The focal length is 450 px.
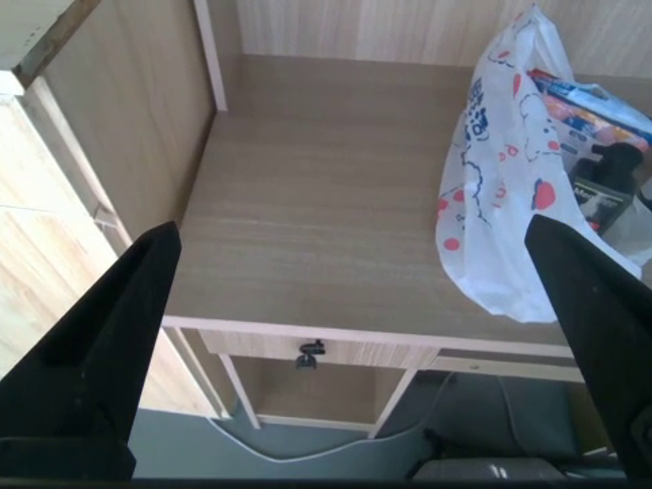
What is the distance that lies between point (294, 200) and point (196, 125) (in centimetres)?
17.1

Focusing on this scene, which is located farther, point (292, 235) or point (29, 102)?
point (292, 235)

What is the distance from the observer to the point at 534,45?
1.709ft

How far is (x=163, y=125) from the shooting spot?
0.507 metres

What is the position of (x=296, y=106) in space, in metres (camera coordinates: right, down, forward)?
(-0.044, -0.203, 0.672)

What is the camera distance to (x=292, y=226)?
0.544 m

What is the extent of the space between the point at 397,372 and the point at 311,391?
0.346m

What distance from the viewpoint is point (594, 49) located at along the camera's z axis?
71.1 centimetres

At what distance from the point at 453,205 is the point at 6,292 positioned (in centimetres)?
57.1

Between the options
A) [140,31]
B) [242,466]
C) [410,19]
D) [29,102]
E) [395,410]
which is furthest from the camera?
[395,410]

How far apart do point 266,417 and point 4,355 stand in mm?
536

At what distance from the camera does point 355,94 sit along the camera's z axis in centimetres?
69.6

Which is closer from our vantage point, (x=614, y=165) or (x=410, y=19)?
(x=614, y=165)

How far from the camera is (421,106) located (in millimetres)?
688

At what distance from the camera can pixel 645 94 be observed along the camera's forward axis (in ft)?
2.398

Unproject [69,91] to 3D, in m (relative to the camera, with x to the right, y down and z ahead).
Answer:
(-0.194, -0.115, 0.336)

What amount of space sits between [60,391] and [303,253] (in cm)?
44.7

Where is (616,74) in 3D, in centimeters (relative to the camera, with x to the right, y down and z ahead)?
(46.1, -27.2, 74.5)

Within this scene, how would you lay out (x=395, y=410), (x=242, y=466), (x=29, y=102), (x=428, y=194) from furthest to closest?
1. (x=395, y=410)
2. (x=242, y=466)
3. (x=428, y=194)
4. (x=29, y=102)

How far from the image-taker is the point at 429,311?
1.595ft

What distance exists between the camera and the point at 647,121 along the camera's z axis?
468 millimetres

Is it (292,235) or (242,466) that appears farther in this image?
(242,466)

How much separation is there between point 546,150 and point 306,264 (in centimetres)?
26.9
